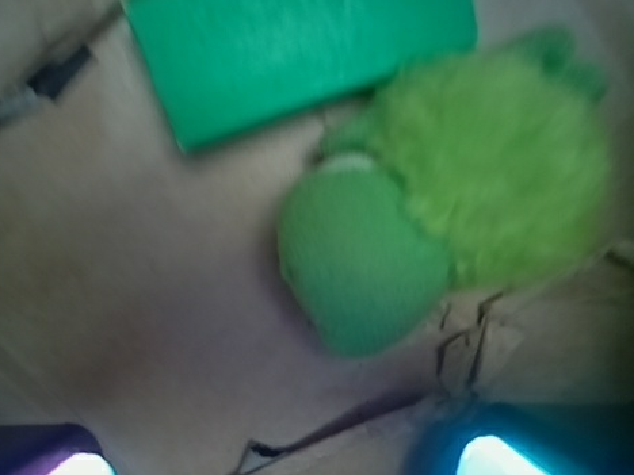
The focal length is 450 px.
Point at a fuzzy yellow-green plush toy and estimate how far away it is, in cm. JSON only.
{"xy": [482, 145], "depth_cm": 6.6}
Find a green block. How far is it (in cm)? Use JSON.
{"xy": [248, 43], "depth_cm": 7.9}
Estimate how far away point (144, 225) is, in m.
0.100
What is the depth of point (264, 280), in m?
0.104
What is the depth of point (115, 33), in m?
0.090
